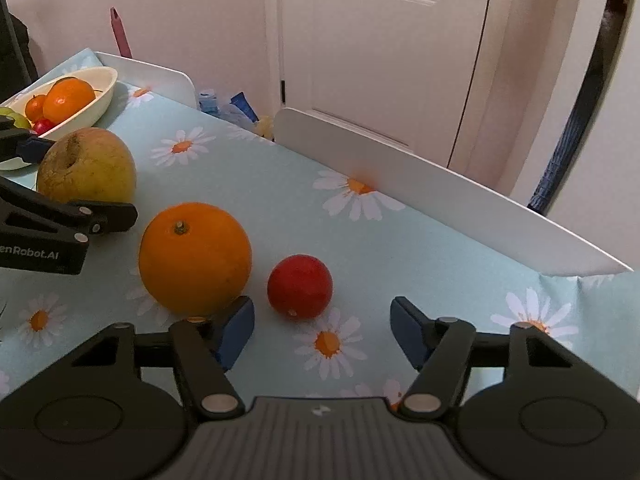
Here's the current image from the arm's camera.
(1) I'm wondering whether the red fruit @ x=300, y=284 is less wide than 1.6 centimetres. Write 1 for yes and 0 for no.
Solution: 0
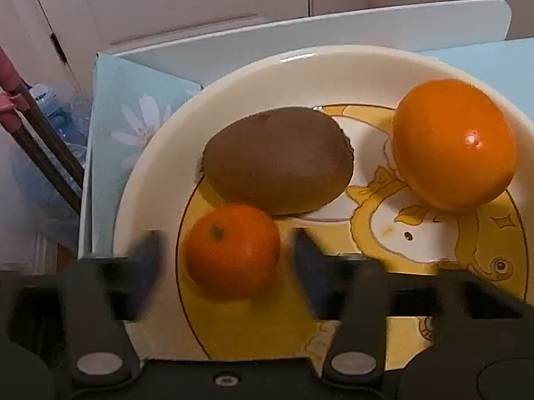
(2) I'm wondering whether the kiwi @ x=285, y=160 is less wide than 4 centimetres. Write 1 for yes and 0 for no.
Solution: 0
